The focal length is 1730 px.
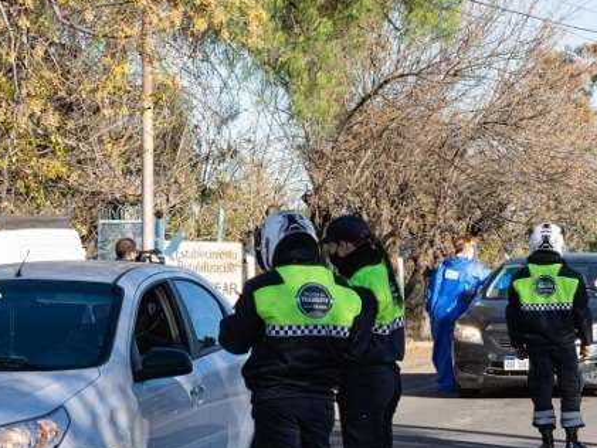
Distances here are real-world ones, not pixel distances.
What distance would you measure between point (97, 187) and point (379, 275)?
59.4 feet

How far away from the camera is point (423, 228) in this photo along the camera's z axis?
1203 inches

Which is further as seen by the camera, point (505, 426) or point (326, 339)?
point (505, 426)

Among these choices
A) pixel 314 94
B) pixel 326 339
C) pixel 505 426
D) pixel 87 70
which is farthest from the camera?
pixel 314 94

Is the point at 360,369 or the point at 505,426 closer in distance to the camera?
the point at 360,369

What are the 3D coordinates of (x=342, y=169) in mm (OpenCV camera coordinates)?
(743, -923, 29283)

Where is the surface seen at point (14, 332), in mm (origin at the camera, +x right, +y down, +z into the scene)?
(-1504, 575, 9141)

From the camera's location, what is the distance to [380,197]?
29584 mm

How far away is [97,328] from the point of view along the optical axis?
911 cm

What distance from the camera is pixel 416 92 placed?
28931 mm

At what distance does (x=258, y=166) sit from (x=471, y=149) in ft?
12.2

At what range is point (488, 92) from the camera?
29.9 metres

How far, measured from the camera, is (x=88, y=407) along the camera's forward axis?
27.6ft

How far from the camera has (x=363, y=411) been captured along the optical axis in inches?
344

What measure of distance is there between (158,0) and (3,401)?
40.2 feet

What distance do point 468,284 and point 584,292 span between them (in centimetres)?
604

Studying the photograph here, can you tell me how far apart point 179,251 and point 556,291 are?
892 cm

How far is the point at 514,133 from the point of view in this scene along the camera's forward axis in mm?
29920

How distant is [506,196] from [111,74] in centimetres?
1173

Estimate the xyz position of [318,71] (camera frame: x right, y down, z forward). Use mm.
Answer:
(324, -2492, 28329)

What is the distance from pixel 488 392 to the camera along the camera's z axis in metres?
20.8

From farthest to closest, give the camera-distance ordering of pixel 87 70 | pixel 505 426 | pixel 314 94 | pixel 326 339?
pixel 314 94, pixel 87 70, pixel 505 426, pixel 326 339

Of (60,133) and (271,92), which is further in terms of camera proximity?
(271,92)
